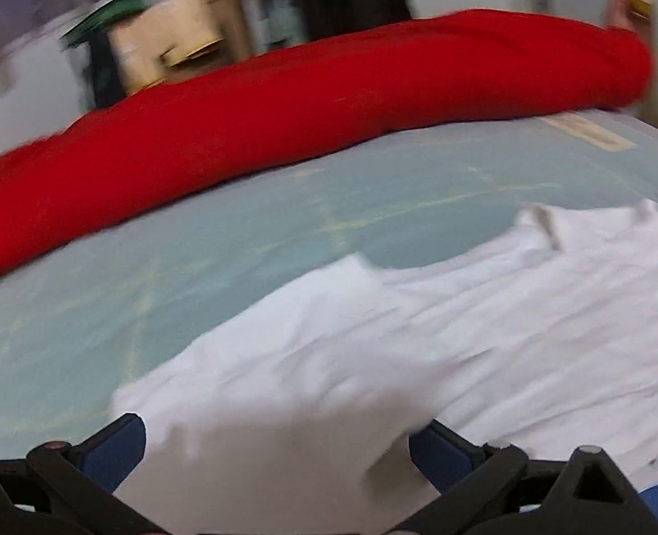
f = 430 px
* **extra depth of the T-shirt located at 482,334 over the spot at 293,453:** 4 cm
* **spatial distance the T-shirt located at 482,334 to the spot at 509,98:** 43 cm
* **the spot at 217,502 vs the spot at 509,98 closest:** the spot at 217,502
* **the spot at 89,221 distance from viewpoint:** 42 cm
* **the spot at 152,346 depth from viewpoint:** 25 cm
* **estimated 3D distance, the spot at 293,453 to the spot at 152,346:** 13 cm
* **the spot at 157,12 range from camera:** 121 cm
